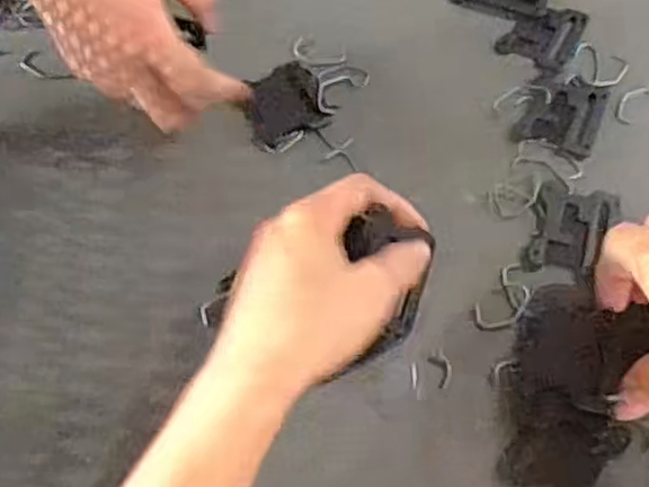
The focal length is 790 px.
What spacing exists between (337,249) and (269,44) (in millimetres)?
204

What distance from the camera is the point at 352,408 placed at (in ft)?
1.233

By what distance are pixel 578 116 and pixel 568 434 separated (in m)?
0.185

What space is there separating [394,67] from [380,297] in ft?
0.673

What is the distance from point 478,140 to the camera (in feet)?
1.468

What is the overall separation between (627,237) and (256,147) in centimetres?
21.0

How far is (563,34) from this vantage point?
480mm

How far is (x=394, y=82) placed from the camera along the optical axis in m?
0.475

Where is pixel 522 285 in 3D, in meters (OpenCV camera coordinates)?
(0.101, 0.021, 0.401)

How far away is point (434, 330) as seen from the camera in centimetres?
39.1

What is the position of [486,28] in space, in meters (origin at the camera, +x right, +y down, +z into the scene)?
(0.101, -0.134, 0.488)

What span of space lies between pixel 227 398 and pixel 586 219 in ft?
0.741

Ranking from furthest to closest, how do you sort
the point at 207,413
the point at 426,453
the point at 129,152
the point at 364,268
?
the point at 129,152 → the point at 426,453 → the point at 364,268 → the point at 207,413

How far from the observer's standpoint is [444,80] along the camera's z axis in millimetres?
472

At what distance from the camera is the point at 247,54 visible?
0.480m

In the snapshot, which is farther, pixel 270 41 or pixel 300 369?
pixel 270 41

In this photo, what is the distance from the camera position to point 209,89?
1.336ft

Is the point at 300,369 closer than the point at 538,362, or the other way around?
the point at 300,369

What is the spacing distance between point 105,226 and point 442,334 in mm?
192

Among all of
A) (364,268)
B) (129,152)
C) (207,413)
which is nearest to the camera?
(207,413)

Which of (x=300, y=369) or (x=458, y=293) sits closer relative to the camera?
(x=300, y=369)

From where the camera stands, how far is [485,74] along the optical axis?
47.1 cm

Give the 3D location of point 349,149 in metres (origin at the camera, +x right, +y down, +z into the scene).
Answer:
(0.015, -0.054, 0.449)
